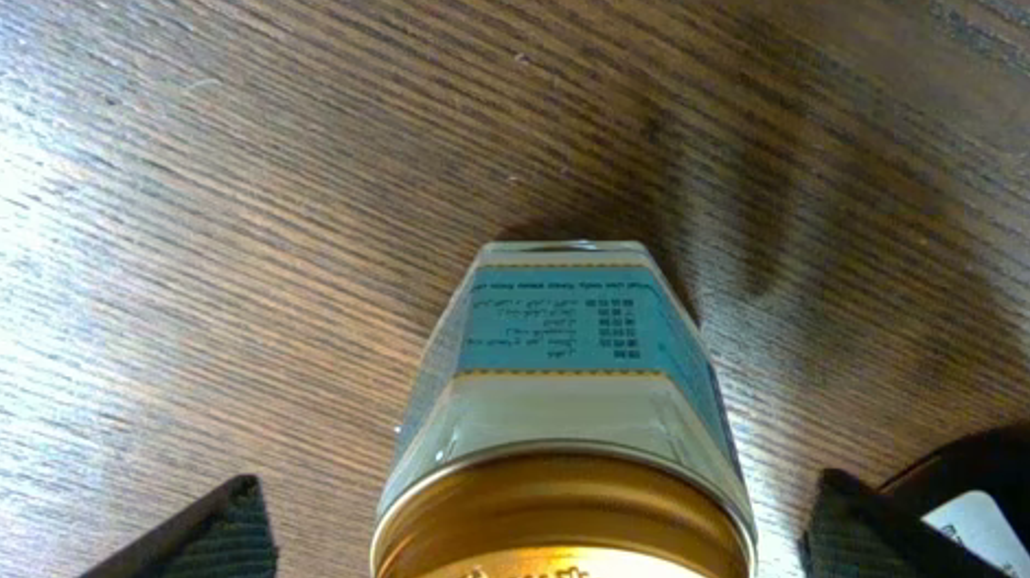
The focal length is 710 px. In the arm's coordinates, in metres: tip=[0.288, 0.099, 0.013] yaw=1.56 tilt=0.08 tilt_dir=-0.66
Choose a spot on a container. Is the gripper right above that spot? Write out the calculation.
Container: at (566, 535)
Going straight down, the gripper lands at: (550, 388)
Error right in the picture ≈ 0.004 m
Error up in the picture ≈ 0.019 m (measured in the arm's xy plane; from this camera angle, the point appears below the landing spot)
Picture right, in the arm's axes = (cos(yaw), sin(yaw)) = (cos(1.56), sin(1.56)) = (0.011, 1.000)
Picture up, in the arm's axes = (-sin(yaw), cos(yaw)) = (-1.000, 0.011)
Move = error right · picture right + error up · picture up = 0.004 · (0.011, 1.000) + 0.019 · (-1.000, 0.011) = (-0.019, 0.004) m
Goal = tip + move = (0.288, 0.099) + (-0.019, 0.004) = (0.269, 0.103) m
Length of the move = √((-0.019)² + 0.004²) = 0.019 m
Lined up (within 0.02 m)? 0.019 < 0.02, so yes
